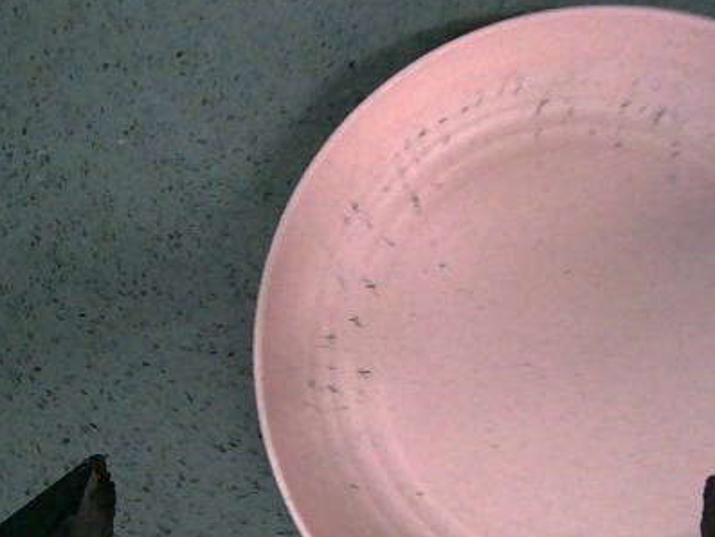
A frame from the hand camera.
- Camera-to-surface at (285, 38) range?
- The distance between the camera and the surface at (285, 38) comes out to 28.2 cm.
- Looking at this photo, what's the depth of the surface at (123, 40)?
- The camera is separated from the surface at (123, 40) by 28.5 cm.
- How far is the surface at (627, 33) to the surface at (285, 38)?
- The surface at (285, 38) lies at a distance from the surface at (627, 33) of about 12.3 cm.
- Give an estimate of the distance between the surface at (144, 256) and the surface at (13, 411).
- Straight-line distance, the surface at (144, 256) to the surface at (13, 411): 7.4 cm.
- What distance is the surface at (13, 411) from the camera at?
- In this image, the depth of the surface at (13, 411) is roughly 25.4 cm.
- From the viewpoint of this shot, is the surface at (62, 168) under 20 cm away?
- nope
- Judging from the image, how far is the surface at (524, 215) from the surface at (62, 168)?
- A straight line from the surface at (524, 215) to the surface at (62, 168) would be 17.3 cm long.
